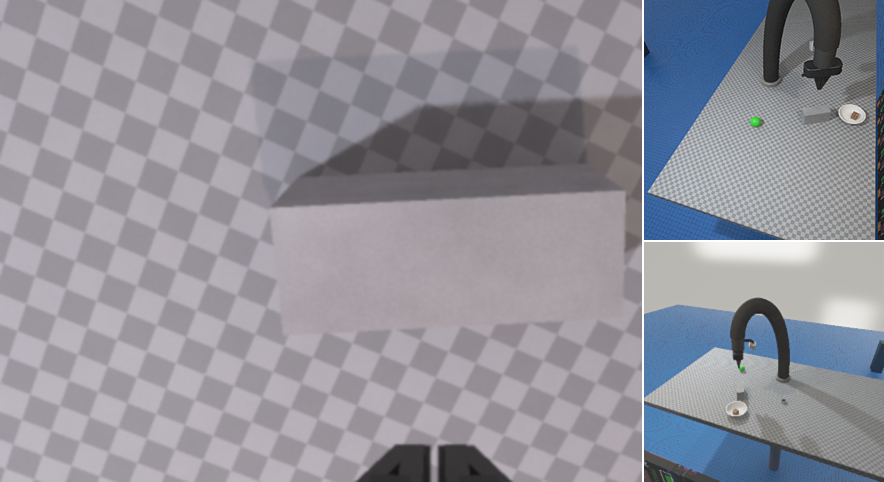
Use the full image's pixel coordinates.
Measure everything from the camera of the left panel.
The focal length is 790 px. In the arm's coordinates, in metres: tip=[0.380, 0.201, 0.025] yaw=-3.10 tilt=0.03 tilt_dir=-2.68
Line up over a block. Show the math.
Block: pixel (449, 249)
Going straight down, the gripper lands at: (427, 272)
Offset right in the picture ≈ 0.005 m
Offset up in the picture ≈ 0.007 m
Picture right, in the arm's axes = (cos(yaw), sin(yaw)) = (cos(-3.10), sin(-3.10)) = (-0.999, -0.042)
Picture up, in the arm's axes = (-sin(yaw), cos(yaw)) = (0.042, -0.999)
Move = offset right · picture right + offset up · picture up = 0.005 · (-0.999, -0.042) + 0.007 · (0.042, -0.999) = (-0.005, -0.007) m
New position = tip + move = (0.380, 0.201) + (-0.005, -0.007) = (0.375, 0.194) m
Distance to move = √((-0.005)² + (-0.007)²) = 0.009 m
Lined up to begin with (within 0.02 m)? 0.009 < 0.02, so yes
